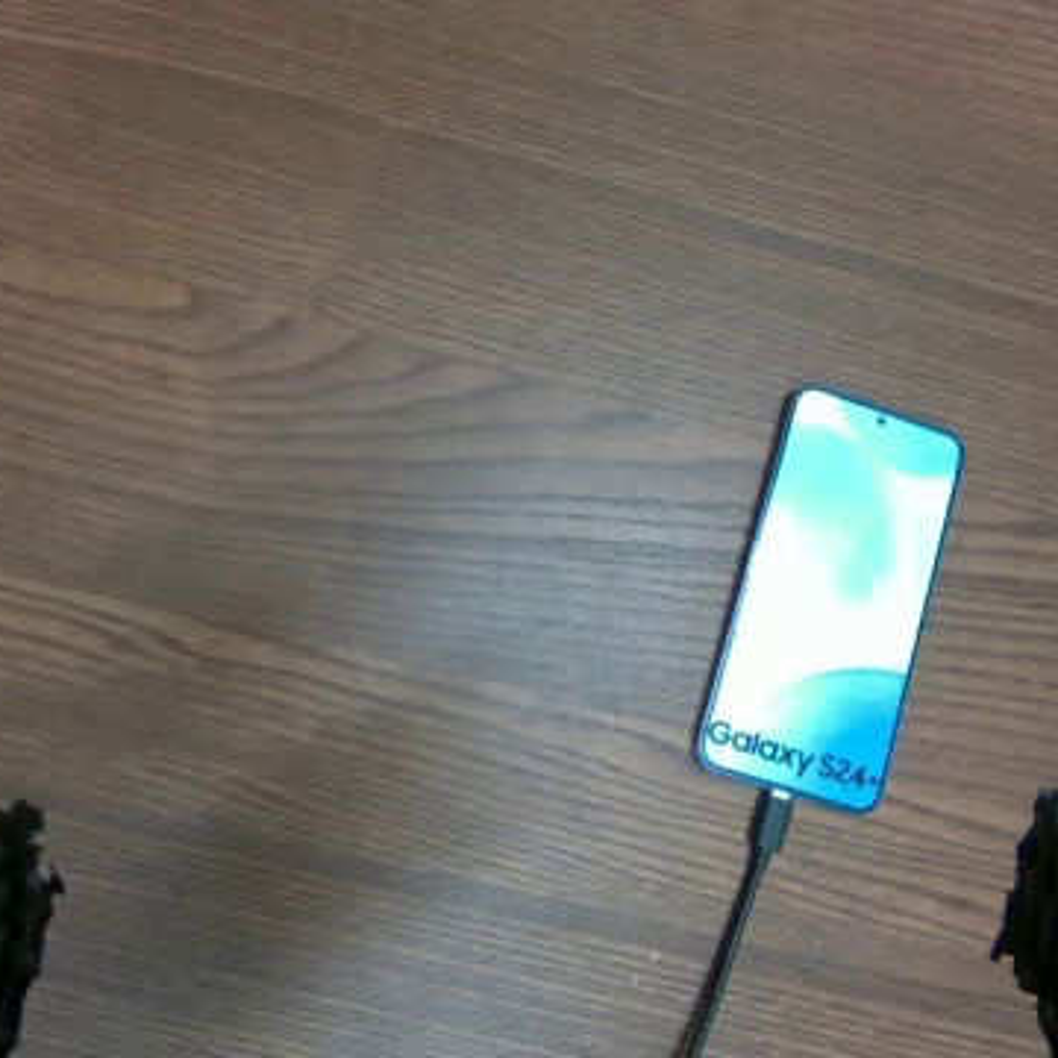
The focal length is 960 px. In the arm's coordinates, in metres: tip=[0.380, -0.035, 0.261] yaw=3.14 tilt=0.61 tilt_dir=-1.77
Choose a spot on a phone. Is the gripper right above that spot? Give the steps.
Phone: at (800, 721)
Where the gripper would land: (398, 721)
Offset right in the picture ≈ 0.154 m
Offset up in the picture ≈ 0.001 m
Picture right, in the arm's axes = (cos(yaw), sin(yaw)) = (cos(3.14), sin(3.14)) = (-1.000, 0.002)
Picture up, in the arm's axes = (-sin(yaw), cos(yaw)) = (-0.002, -1.000)
Move = offset right * picture right + offset up * picture up = 0.154 * (-1.000, 0.002) + 0.001 * (-0.002, -1.000) = (-0.154, -0.001) m
New position = tip + move = (0.380, -0.035) + (-0.154, -0.001) = (0.226, -0.036) m
Length of the move = sqrt((-0.154)^2 + (-0.001)^2) = 0.154 m
Lined up (within 0.02 m)? 0.154 >= 0.02, so no
